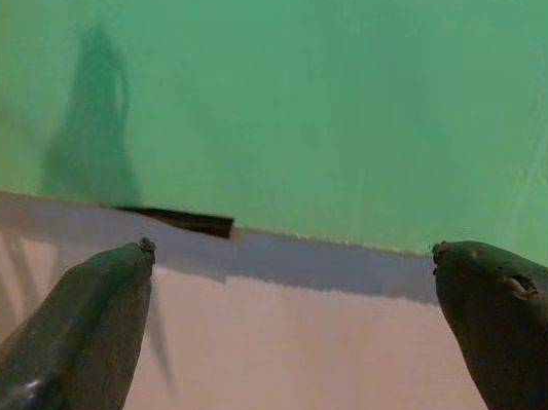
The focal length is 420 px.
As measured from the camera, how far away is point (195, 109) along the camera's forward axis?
0.213 metres

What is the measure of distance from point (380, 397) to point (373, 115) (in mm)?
257

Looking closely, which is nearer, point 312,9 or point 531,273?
point 531,273

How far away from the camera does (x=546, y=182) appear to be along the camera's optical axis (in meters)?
0.197

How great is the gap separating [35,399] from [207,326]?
300 mm

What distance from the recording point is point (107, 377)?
7.0 centimetres

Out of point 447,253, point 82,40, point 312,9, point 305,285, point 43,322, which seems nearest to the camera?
point 43,322

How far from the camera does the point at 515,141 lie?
19.0 centimetres

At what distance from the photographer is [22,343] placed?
0.060 metres

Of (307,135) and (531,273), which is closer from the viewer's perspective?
(531,273)

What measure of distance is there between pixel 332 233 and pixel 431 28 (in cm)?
11.5

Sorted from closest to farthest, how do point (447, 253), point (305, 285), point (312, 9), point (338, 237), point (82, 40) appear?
point (447, 253)
point (312, 9)
point (82, 40)
point (338, 237)
point (305, 285)

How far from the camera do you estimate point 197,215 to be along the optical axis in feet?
0.821

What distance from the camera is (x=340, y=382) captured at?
350 millimetres

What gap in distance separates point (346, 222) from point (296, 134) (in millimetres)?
58

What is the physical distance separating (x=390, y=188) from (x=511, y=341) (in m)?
0.147

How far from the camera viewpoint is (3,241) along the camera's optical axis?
0.338 meters

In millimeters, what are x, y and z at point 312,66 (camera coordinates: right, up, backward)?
(17, 62, -189)

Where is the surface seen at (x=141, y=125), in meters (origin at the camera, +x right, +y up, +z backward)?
(-0.072, 0.043, -0.225)

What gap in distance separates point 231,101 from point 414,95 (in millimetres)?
86

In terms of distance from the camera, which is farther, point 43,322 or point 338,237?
point 338,237

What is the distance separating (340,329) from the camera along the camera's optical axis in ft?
1.015

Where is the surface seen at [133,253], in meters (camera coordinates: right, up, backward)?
(-0.031, -0.011, -0.092)
